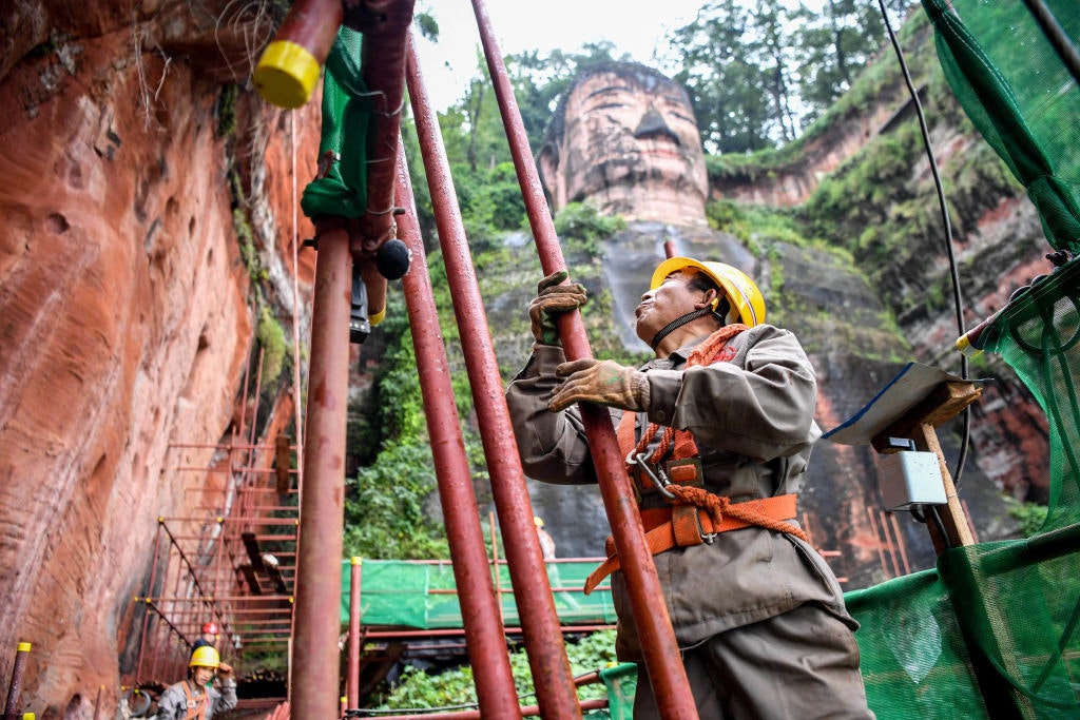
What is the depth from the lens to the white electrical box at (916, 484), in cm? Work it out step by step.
Edges: (878, 480), (943, 480)
Real span across the line of sight ≈ 23.6 cm
Span in the image = 943 − 878 = 65 px
Focal length ≈ 760 px
Distance = focal length × real span / span in the image = 760 × 23.6 / 65 = 275.9 cm
